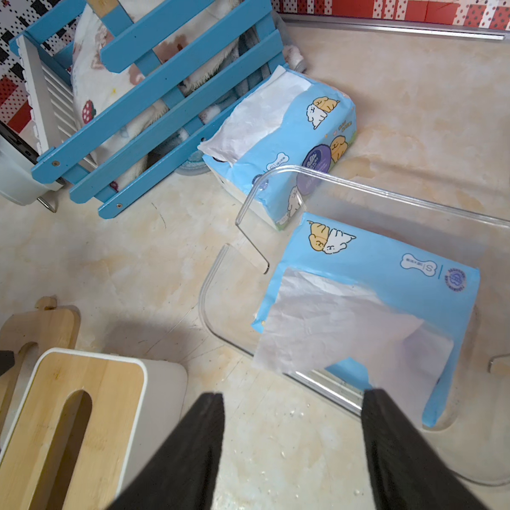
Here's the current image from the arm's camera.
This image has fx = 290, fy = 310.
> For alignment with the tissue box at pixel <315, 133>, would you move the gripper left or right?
Right.
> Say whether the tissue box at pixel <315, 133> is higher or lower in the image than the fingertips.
Higher.
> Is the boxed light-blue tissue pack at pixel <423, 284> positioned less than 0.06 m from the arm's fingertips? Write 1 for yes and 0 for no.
0
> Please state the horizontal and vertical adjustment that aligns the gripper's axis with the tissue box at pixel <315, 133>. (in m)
Right 0.023 m / up 0.059 m.
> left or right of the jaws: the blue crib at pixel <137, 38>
Left.
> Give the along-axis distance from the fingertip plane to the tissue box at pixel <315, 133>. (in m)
0.231 m.
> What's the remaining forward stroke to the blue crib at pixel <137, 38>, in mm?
251 mm.
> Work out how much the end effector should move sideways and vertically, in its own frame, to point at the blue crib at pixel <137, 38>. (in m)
Left 0.142 m / up 0.134 m.
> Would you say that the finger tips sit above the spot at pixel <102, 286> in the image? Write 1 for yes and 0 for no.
0.
